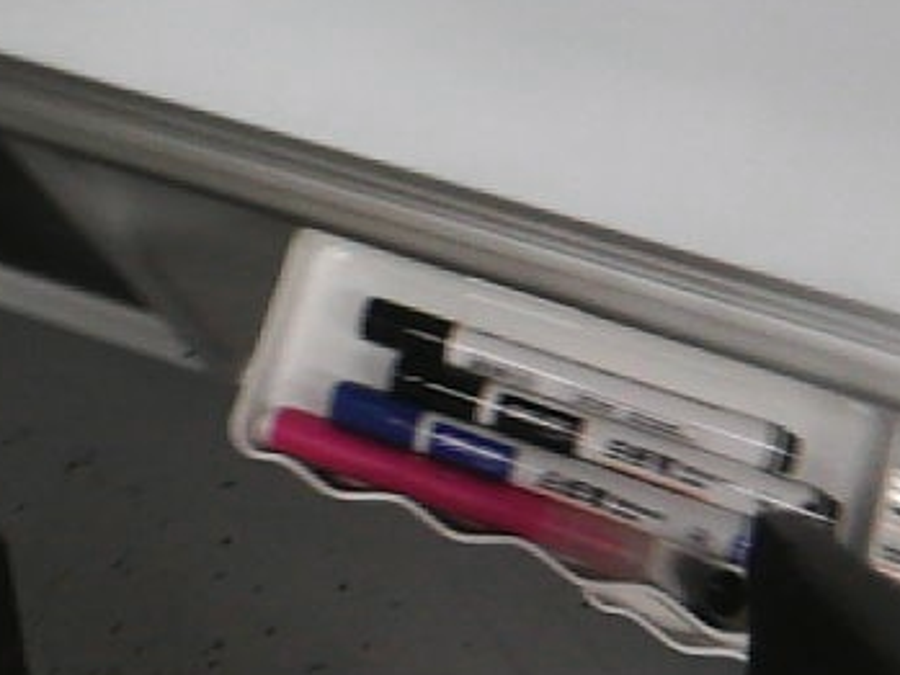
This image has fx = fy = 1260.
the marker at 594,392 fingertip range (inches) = 11.6
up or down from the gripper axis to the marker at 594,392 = down
